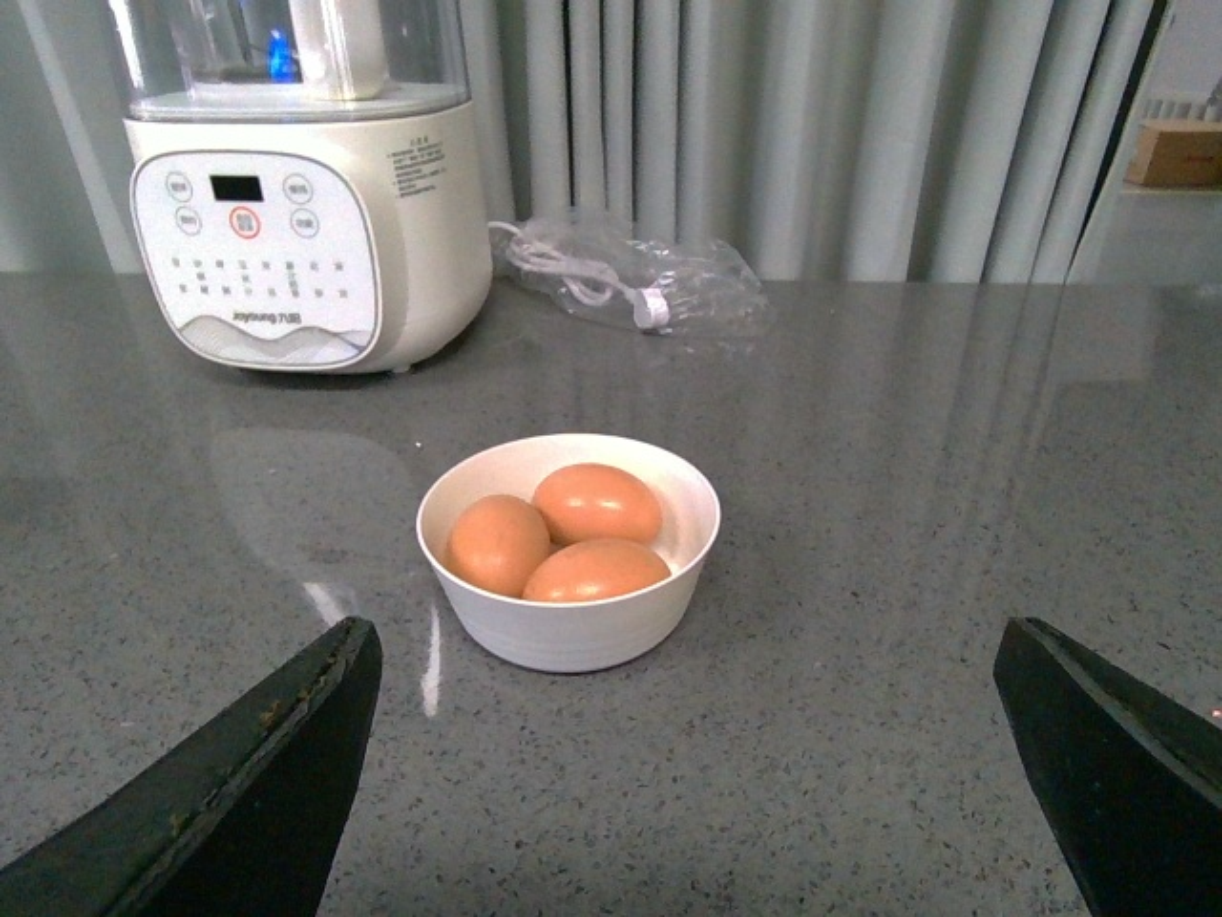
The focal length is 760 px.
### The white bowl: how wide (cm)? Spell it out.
eleven centimetres

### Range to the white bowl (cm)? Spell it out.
twenty-seven centimetres

